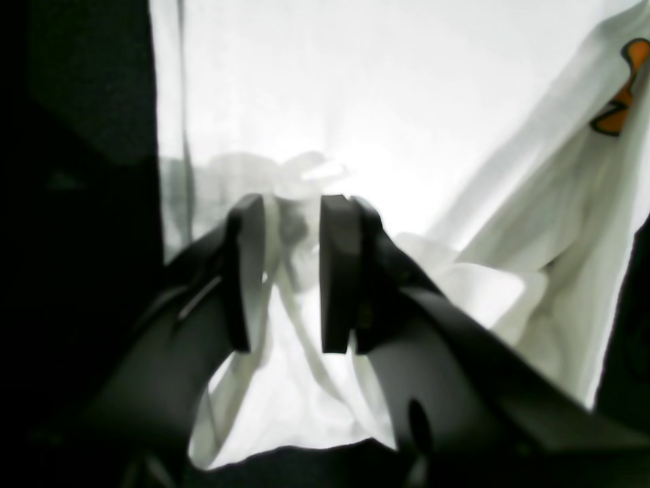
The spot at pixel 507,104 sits 18.6 cm from the camera.
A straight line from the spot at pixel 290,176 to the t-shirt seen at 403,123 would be 6.0 cm long.
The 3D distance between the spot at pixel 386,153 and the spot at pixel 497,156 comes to 5.9 cm.
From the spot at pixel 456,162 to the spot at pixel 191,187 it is 12.0 cm.
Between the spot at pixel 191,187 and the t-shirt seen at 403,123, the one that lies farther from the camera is the t-shirt seen at 403,123.
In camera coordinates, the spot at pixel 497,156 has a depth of 18.3 cm.
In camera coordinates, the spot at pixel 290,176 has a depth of 14.2 cm.
